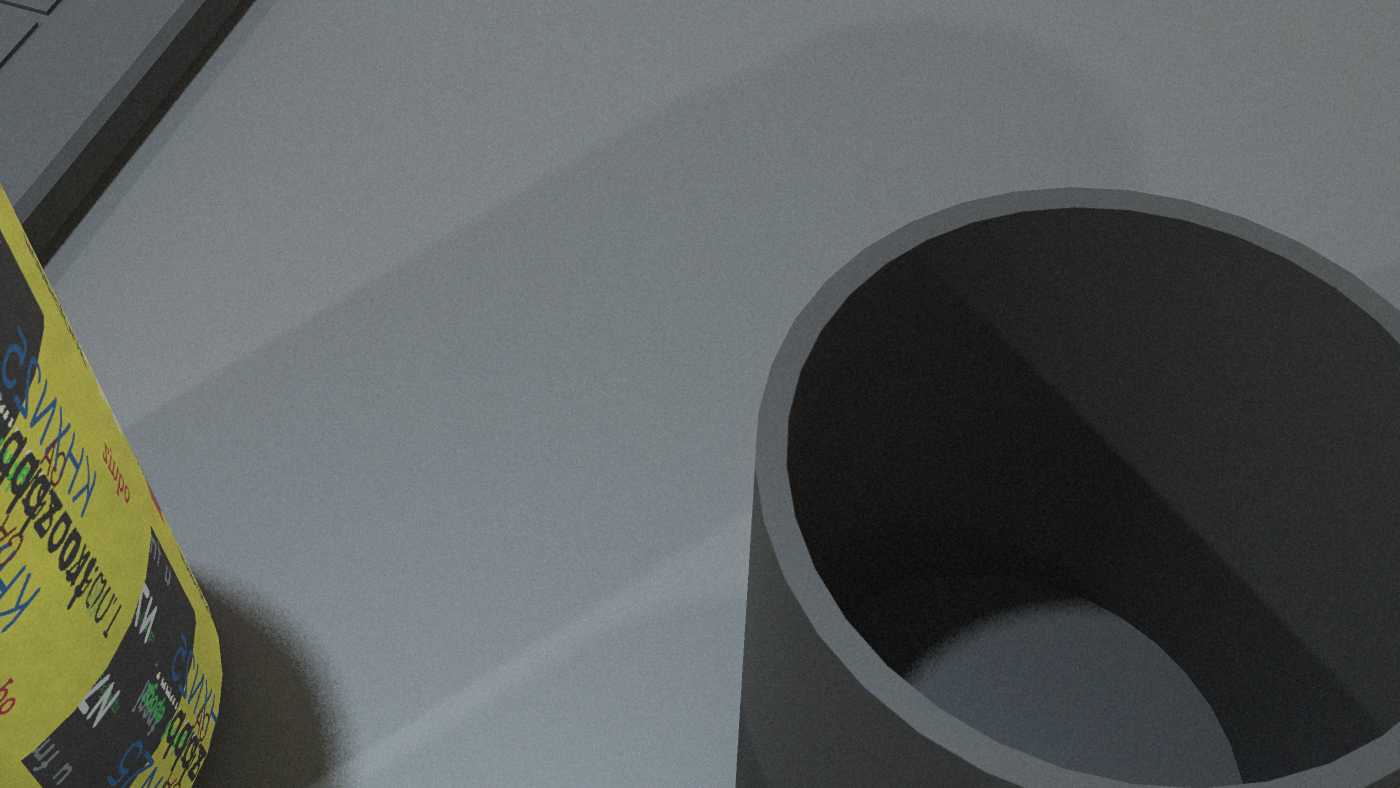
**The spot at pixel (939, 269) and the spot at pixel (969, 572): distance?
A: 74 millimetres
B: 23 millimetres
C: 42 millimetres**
A

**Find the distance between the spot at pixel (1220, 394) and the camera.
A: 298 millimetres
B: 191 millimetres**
B

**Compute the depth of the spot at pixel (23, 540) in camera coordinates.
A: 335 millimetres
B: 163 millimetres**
B

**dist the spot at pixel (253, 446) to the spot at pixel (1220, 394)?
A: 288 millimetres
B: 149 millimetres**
B

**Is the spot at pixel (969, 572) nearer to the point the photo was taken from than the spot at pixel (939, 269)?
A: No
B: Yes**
A

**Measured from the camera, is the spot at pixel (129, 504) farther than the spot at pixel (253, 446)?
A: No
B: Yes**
A

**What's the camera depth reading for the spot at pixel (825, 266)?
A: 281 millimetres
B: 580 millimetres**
A

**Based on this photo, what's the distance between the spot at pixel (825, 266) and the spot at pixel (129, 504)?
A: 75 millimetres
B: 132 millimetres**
B

